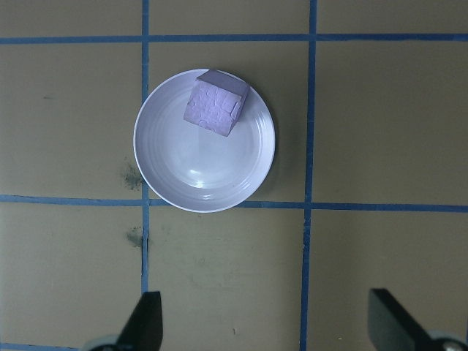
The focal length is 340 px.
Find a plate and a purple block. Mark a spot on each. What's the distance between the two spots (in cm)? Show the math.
Plate: at (203, 171), depth ≈ 49.5 cm
Purple block: at (218, 95), depth ≈ 42.9 cm
Gap in the image plane ≈ 9.9 cm
Depth gap = 49.5 - 42.9 = 6.6 cm
Straight-line distance = √(gap in the image plane² + depth gap²) = √(9.9² + 6.6²) = 11.9 cm
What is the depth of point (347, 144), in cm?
48.2
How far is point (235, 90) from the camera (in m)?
0.43
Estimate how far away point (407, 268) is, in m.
0.49
